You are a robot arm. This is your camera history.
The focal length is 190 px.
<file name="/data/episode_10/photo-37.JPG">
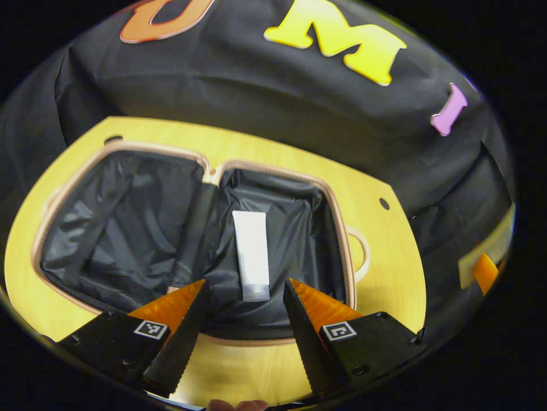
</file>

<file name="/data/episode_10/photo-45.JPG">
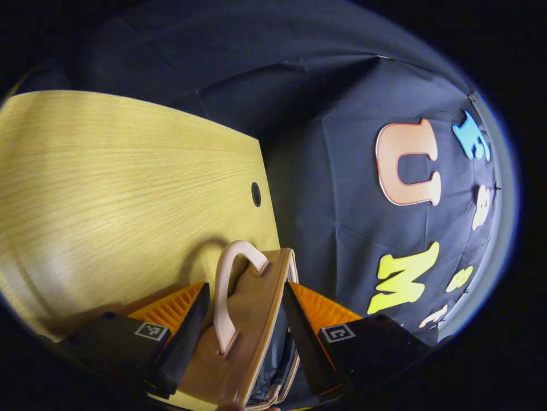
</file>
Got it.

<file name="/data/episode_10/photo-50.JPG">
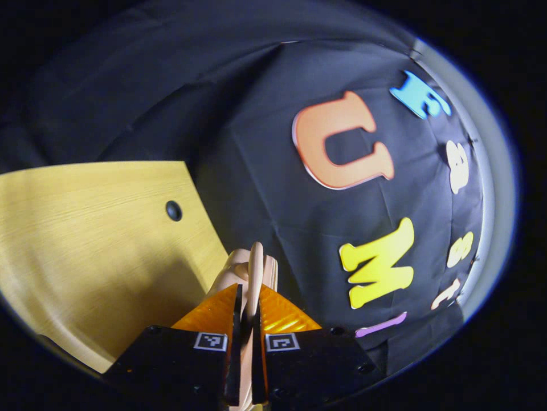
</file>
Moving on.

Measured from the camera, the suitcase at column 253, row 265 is one hundred sixteen millimetres away.
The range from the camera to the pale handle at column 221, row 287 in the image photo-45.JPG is one hundred twenty-nine millimetres.
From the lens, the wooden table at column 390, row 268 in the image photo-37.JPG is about three hundred seventy-nine millimetres away.
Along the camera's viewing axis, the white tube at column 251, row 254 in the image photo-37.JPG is two hundred fifty-one millimetres out.
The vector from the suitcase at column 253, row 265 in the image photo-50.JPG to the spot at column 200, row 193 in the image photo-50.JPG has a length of four hundred forty-three millimetres.
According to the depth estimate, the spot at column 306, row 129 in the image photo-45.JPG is four hundred forty-three millimetres from the camera.
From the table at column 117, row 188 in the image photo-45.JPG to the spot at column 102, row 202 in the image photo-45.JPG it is sixteen millimetres.
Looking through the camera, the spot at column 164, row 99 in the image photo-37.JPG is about three hundred fifty-one millimetres away.
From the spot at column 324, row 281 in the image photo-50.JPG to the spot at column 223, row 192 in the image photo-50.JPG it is four hundred fifty-seven millimetres.
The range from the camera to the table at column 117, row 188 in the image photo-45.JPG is eighty-two millimetres.
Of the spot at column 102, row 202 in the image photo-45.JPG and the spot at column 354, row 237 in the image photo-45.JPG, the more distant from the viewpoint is the spot at column 354, row 237 in the image photo-45.JPG.
